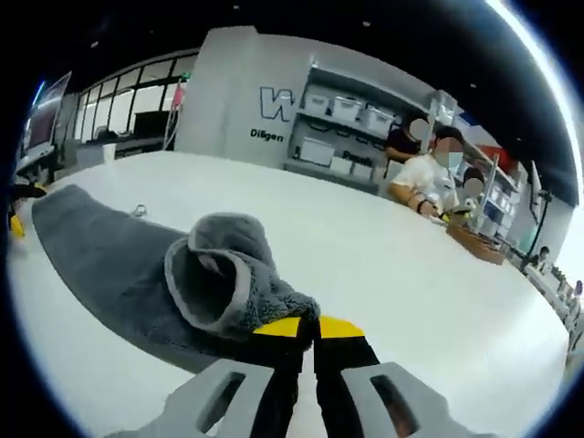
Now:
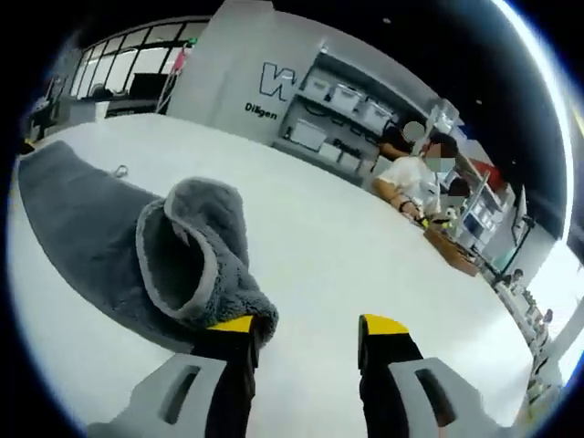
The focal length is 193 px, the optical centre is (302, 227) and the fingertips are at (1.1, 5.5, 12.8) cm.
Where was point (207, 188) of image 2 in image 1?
[226, 221]
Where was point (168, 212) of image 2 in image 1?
[192, 246]
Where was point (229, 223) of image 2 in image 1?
[253, 248]
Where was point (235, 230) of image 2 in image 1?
[261, 254]
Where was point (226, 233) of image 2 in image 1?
[252, 255]
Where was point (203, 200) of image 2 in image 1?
[225, 233]
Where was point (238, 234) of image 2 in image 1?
[264, 256]
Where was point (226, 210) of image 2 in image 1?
[249, 238]
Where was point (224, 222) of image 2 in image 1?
[249, 249]
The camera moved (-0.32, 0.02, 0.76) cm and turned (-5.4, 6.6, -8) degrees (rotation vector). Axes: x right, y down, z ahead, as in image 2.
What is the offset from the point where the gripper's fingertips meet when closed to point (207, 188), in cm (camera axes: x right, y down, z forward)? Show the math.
Match in image 1: (226, 221)
Lens distortion: small
Corrected for the turn = (226, 221) rotated by (5.4, -6.6, 8) degrees = (201, 189)
Shift in x = 201 − 207 = -6 px, too small to triangulate
Depth by eye ≈ 17.7 cm
Right of the camera ≈ -9.7 cm
Down from the camera ≈ -4.0 cm
From the fingertips = (right, down, depth) − fingertips = (-9.7, -4.0, 17.7) − (1.1, 5.5, 12.8) = (-10.8, -9.5, 4.9) cm
If I closed now, would that point be between the fingertips? no
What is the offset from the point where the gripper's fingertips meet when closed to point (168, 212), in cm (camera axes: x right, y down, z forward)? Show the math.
Match in image 1: (192, 246)
Lens distortion: too large to triangulate
Depth by eye ≈ 13.5 cm
Right of the camera ≈ -11.4 cm
Down from the camera ≈ -1.3 cm
From the fingertips = (right, down, depth) − fingertips = (-11.4, -1.3, 13.5) − (1.1, 5.5, 12.8) = (-12.5, -6.8, 0.7) cm
If I closed now, would that point be between the fingertips? no
